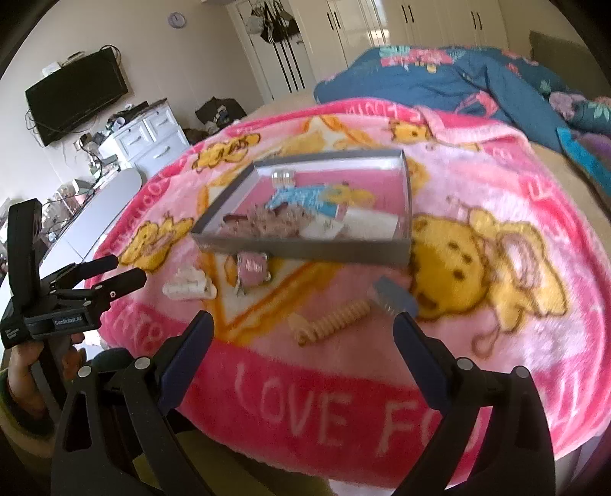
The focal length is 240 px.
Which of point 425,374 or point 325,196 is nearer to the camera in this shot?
point 425,374

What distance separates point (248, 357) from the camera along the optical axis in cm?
21.5

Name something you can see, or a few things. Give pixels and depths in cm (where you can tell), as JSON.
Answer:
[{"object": "beige spiral hair tie", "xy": [332, 318]}, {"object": "small blue comb clip", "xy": [393, 297], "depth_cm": 18.6}]

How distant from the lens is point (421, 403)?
0.461ft

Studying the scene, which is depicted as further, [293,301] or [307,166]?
[307,166]

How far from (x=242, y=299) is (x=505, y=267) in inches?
11.94

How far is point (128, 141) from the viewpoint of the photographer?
104.4 centimetres

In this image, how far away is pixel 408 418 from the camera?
0.137 meters

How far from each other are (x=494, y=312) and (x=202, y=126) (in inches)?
100.53

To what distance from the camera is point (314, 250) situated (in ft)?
0.860

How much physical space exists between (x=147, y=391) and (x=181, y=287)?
0.248m

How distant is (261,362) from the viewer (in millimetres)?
208

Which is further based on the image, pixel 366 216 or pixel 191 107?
pixel 191 107

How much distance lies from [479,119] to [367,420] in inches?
24.41

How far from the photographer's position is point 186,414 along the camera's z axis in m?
0.194

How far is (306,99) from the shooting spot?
108.6cm

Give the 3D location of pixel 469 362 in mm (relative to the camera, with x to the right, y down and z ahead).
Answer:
(60, 41, 62)

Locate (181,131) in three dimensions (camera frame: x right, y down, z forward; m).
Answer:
(-0.919, -0.893, 1.418)
